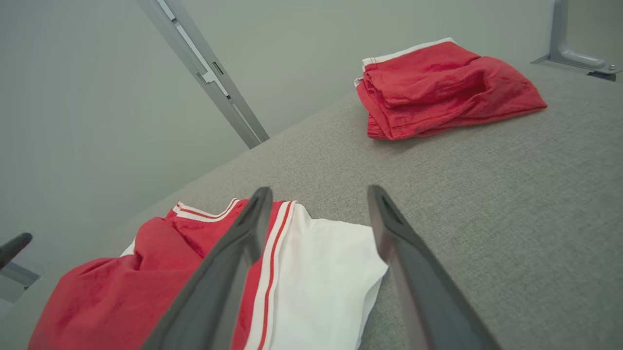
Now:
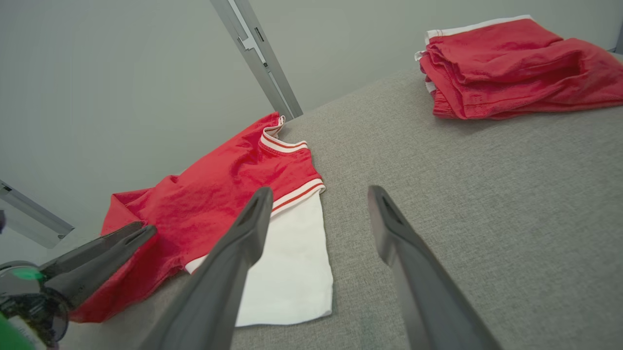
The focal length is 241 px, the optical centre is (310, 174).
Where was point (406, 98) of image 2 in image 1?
[351, 121]
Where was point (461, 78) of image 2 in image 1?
[386, 103]
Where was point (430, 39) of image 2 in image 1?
[365, 66]
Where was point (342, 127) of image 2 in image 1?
[294, 153]
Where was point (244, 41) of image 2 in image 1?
[204, 75]
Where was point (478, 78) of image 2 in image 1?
[399, 102]
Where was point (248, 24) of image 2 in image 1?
[206, 58]
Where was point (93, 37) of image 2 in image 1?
[51, 82]
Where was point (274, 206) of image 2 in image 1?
hidden
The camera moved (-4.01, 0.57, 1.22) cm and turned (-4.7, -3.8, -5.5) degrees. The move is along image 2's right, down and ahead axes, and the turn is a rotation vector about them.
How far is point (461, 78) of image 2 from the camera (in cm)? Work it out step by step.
In image 1: (386, 103)
Lens distortion: small
Corrected for the turn = (386, 103) rotated by (4.7, 3.8, 5.5) degrees = (414, 88)
Disparity in x = 414 - 461 = -47 px
Pixels from centre = 414 - 310 = 104 px
Depth = (focal length * move right - pixels from centre * move ahead) / disparity = (241 * (-4.01) - 104 * 1.22) / (-47) = (-966.41 - 126.88) / (-47) = -1093.29 / (-47) = 23.3 cm
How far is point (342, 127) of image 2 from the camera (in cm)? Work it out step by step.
In image 1: (294, 153)
Lens distortion: small
Corrected for the turn = (294, 153) rotated by (4.7, 3.8, 5.5) degrees = (313, 132)
Disparity in x = 313 - 342 = -29 px
Pixels from centre = 313 - 310 = 3 px
Depth = (focal length * move right - pixels from centre * move ahead) / disparity = (241 * (-4.01) - 3 * 1.22) / (-29) = (-966.41 - 3.66) / (-29) = -970.07 / (-29) = 33.5 cm
